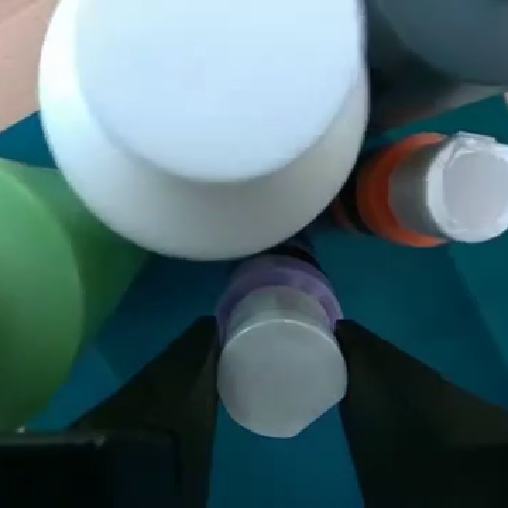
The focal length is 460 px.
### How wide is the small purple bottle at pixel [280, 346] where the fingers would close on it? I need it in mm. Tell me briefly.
Maybe 23 mm.

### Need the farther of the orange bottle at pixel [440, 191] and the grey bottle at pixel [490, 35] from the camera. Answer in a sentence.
That would be the orange bottle.

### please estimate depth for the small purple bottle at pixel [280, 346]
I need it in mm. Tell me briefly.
87 mm.

